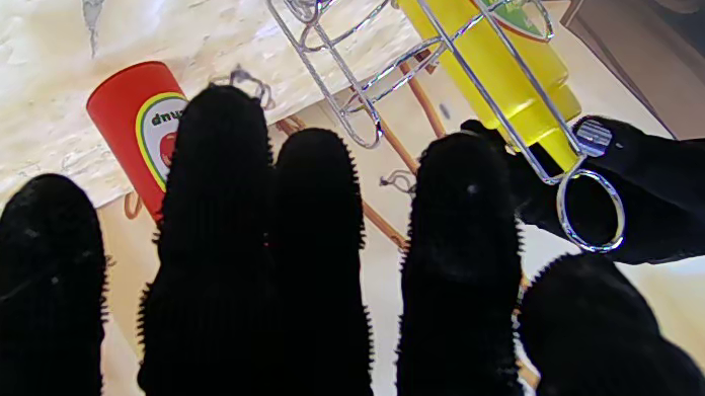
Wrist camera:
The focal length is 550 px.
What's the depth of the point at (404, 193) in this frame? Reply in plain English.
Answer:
Approximately 21.5 inches.
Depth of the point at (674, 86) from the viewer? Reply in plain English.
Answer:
The depth is 29.5 inches.
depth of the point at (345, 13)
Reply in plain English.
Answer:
I'd say 14.5 inches.
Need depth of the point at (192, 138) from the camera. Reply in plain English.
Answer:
The depth is 3.5 inches.
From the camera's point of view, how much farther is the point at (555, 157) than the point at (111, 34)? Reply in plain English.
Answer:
2.6 inches.
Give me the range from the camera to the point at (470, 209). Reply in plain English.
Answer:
Looks like 3.9 inches.
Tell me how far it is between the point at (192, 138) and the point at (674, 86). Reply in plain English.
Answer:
Close to 31.9 inches.
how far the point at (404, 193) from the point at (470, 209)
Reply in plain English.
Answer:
The distance is about 17.6 inches.
